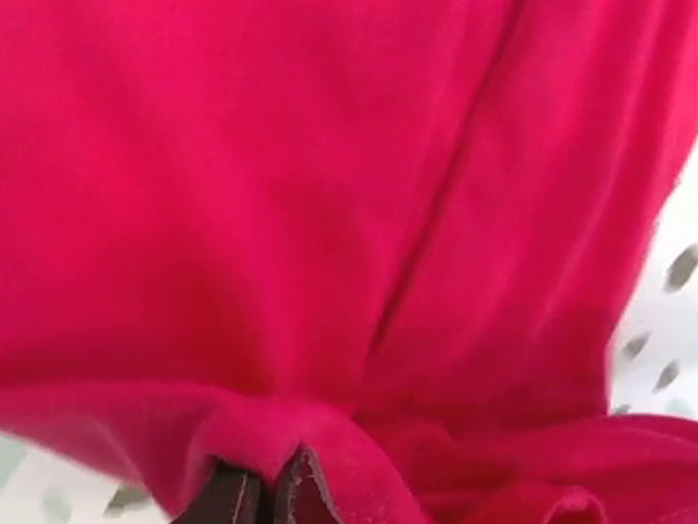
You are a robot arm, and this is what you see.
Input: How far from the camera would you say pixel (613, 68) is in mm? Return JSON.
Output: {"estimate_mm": 223}
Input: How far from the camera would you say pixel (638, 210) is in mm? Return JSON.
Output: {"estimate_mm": 240}
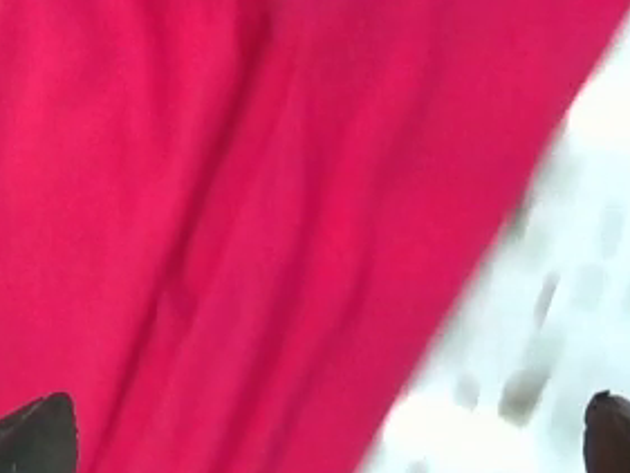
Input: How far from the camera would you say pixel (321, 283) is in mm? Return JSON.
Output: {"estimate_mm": 321}
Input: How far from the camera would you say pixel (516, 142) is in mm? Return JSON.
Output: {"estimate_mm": 302}
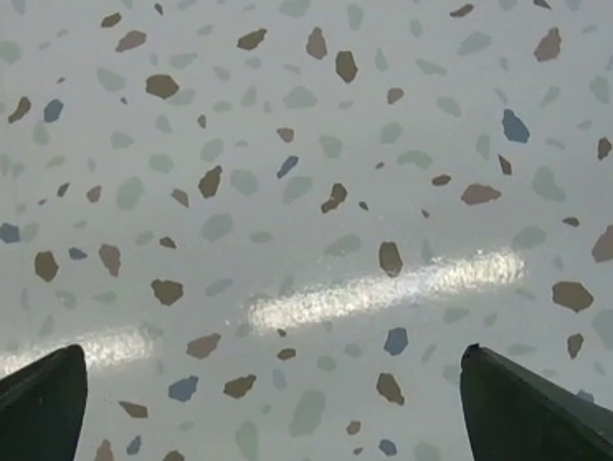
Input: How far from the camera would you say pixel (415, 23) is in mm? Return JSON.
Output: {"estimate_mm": 397}
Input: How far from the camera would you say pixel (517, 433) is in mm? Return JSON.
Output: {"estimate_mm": 114}
